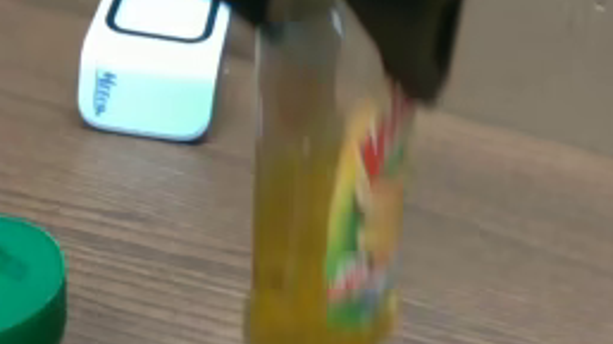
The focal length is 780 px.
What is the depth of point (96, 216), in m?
0.43
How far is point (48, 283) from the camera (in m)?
0.26
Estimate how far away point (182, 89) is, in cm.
50.6
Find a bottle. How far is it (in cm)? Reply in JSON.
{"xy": [335, 111], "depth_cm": 21.2}
